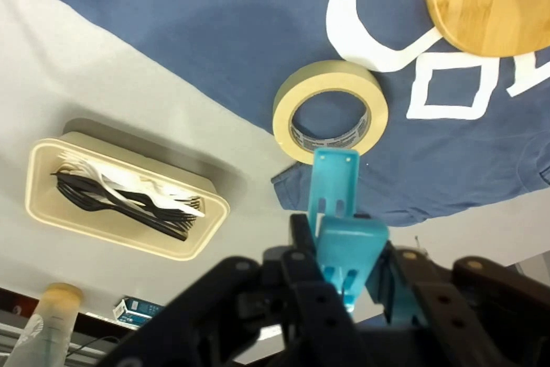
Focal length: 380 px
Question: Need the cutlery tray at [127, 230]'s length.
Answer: about 22.7 centimeters

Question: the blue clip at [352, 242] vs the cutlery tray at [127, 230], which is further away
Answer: the cutlery tray

